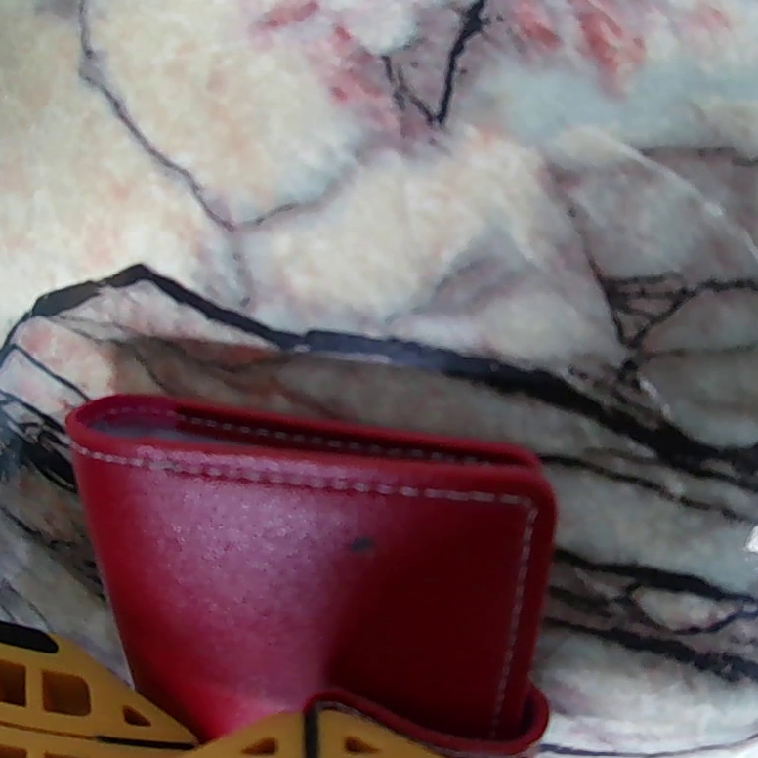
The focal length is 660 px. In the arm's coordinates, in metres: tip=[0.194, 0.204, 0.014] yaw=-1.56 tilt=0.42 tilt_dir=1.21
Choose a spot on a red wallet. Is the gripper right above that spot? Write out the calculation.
Red wallet: at (280, 564)
Spot straight below the gripper: (337, 680)
Gap right in the picture ≈ -0.009 m
Gap up in the picture ≈ 0.021 m
Picture right, in the arm's axes = (cos(yaw), sin(yaw)) = (cos(-1.56), sin(-1.56)) = (0.011, -1.000)
Picture up, in the arm's axes = (-sin(yaw), cos(yaw)) = (1.000, 0.011)
Move = gap right × picture right + gap up × picture up = -0.009 × (0.011, -1.000) + 0.021 × (1.000, 0.011) = (0.021, 0.009) m
Target = tip + move = (0.194, 0.204) + (0.021, 0.009) = (0.215, 0.213) m
Length of the move = √(0.021² + 0.009²) = 0.023 m
Lined up (within 0.02 m)? 0.023 ≥ 0.02, so no
